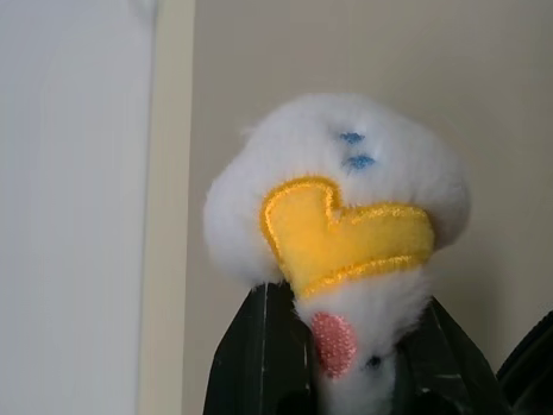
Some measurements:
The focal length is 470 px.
depth at the point at 519,360 (cm): 11
Euclidean the point at 322,357–the charm at pixel 340,208 (cm): 2
the point at 350,123 z distance from camera (cm): 8
deeper of the point at 303,268 and the point at 119,377: point at 119,377
the charm at pixel 340,208 camera range (cm): 7
distance camera to the point at 302,186 (cm): 7
viewer distance to the point at 322,357 (cm): 6
the point at 444,187 observed depth (cm): 7
